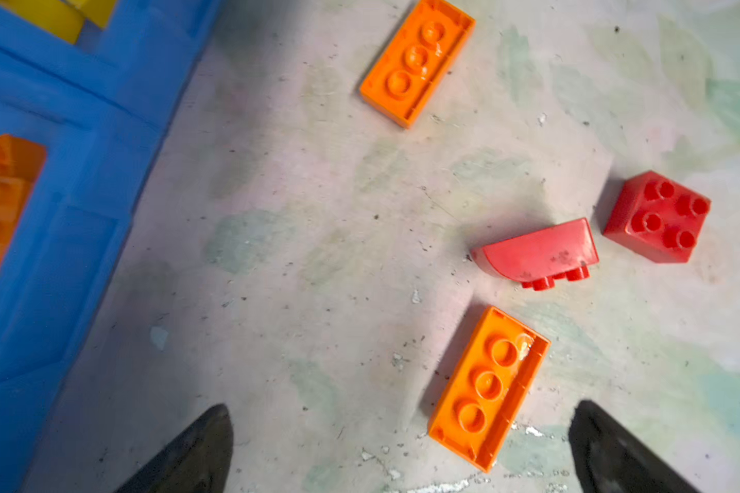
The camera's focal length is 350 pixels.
> Width of the orange brick at (403, 78) please. No need to be exact.
~3 cm.
> So how long's the orange brick at (403, 78)? No need to be exact.
~7 cm.
